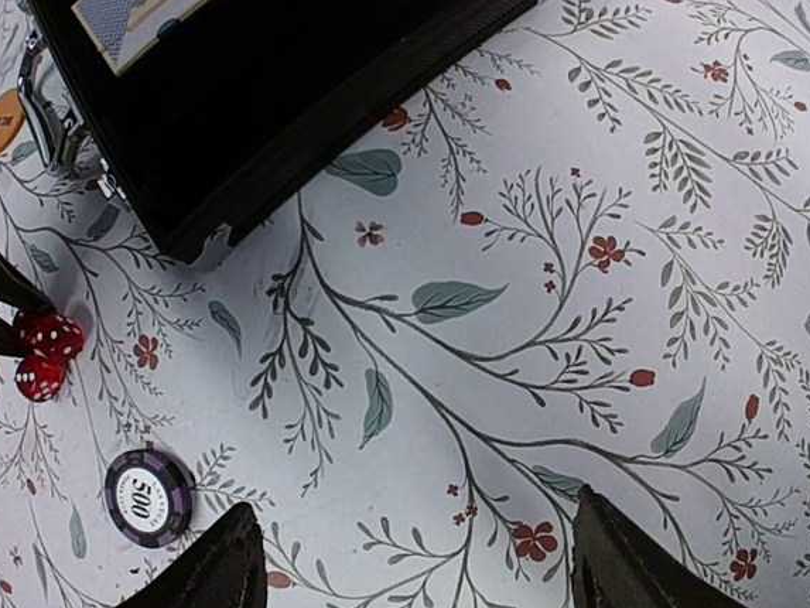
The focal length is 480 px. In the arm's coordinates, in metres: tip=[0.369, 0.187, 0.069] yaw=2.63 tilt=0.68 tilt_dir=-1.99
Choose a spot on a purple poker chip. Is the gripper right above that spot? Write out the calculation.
Purple poker chip: pixel (147, 488)
Where the gripper would land: (431, 478)
Offset right in the image ≈ -0.108 m
Offset up in the image ≈ -0.010 m
Image right, in the arm's axes = (cos(yaw), sin(yaw)) = (cos(2.63), sin(2.63)) = (-0.872, 0.490)
Image up, in the arm's axes = (-sin(yaw), cos(yaw)) = (-0.490, -0.872)
Move = offset right × image right + offset up × image up = -0.108 × (-0.872, 0.490) + (-0.010) × (-0.490, -0.872) = (0.099, -0.044) m
Goal = tip + move = (0.369, 0.187) + (0.099, -0.044) = (0.468, 0.143) m
Length of the move = √(0.099² + (-0.044)²) = 0.108 m
Lined up (within 0.02 m)? 0.108 ≥ 0.02, so no
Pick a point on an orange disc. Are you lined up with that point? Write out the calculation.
Orange disc: pixel (6, 130)
Where the gripper would land: (431, 478)
Offset right in the image ≈ -0.248 m
Offset up in the image ≈ 0.170 m
Image right, in the arm's axes = (cos(yaw), sin(yaw)) = (cos(2.63), sin(2.63)) = (-0.872, 0.490)
Image up, in the arm's axes = (-sin(yaw), cos(yaw)) = (-0.490, -0.872)
Move = offset right × image right + offset up × image up = -0.248 × (-0.872, 0.490) + 0.170 × (-0.490, -0.872) = (0.133, -0.270) m
Goal = tip + move = (0.369, 0.187) + (0.133, -0.270) = (0.502, -0.083) m
Length of the move = √(0.133² + (-0.270)²) = 0.301 m
Lined up (within 0.02 m)? 0.301 ≥ 0.02, so no
